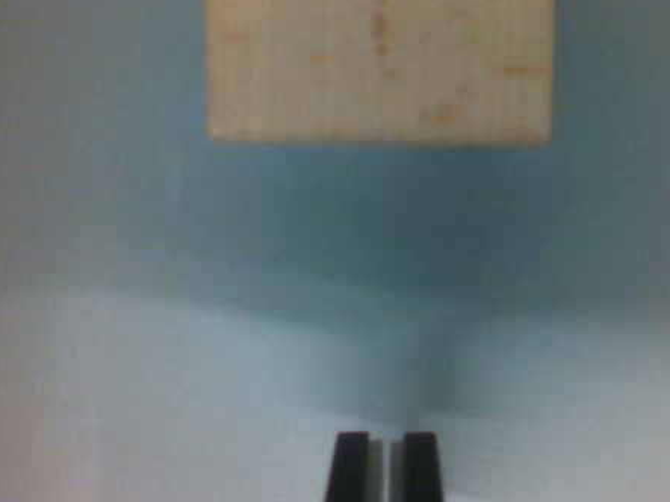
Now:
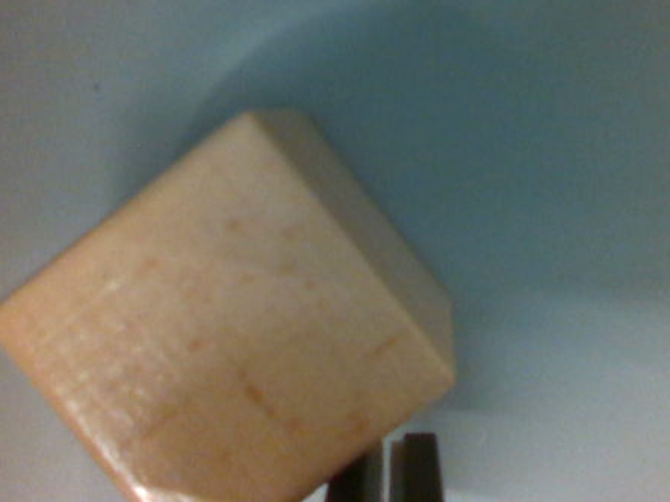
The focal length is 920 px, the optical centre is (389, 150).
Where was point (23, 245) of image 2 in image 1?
out of view
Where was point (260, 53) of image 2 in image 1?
out of view
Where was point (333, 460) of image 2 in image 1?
moved
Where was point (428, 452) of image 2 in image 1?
on the gripper
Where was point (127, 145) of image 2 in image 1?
out of view
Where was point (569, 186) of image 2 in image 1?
out of view
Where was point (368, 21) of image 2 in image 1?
out of view
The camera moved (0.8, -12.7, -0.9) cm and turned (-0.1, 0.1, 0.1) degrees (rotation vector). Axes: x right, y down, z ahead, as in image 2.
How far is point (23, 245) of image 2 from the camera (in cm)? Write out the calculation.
Match in image 1: out of view, so can't triangulate
Estimated depth ≈ 15.9 cm
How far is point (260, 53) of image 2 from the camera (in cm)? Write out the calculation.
Match in image 1: out of view, so can't triangulate
Estimated depth ≈ 15.6 cm
